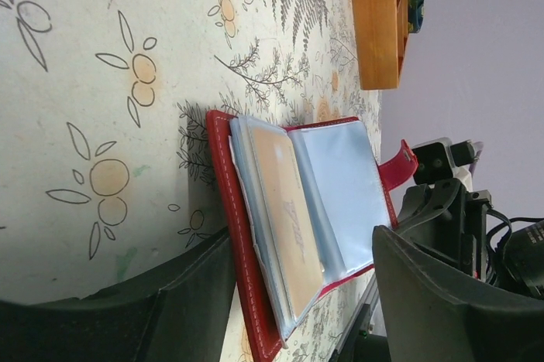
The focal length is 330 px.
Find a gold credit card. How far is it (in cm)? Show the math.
Location: (287, 206)
Edges: (268, 129), (309, 302)
Size in pixels = √((309 - 268)² + (302 - 129)²) = 178 px
True size ≈ 8.4 cm
Depth = focal length · true size / size in pixels = 330 · 8.4 / 178 = 15.6 cm
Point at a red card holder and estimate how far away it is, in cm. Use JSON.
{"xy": [398, 168], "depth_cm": 23.9}
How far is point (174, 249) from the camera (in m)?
0.123
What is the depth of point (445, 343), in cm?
7.1
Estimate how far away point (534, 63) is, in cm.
59.9
